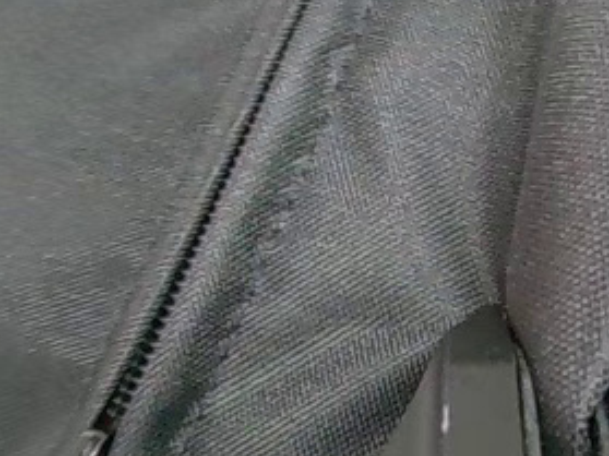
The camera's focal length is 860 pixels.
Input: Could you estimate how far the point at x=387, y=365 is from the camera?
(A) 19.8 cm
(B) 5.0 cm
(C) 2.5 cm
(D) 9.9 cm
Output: (D) 9.9 cm
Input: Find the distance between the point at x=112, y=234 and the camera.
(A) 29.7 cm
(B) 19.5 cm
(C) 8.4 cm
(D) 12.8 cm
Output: (D) 12.8 cm
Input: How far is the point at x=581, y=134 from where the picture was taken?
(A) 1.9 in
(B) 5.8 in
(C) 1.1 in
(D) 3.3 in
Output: (D) 3.3 in
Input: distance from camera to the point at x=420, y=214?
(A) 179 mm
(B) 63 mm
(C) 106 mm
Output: (C) 106 mm
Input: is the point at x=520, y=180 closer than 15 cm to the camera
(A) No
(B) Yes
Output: (B) Yes
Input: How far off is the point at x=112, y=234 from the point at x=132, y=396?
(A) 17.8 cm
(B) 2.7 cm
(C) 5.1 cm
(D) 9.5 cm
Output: (B) 2.7 cm
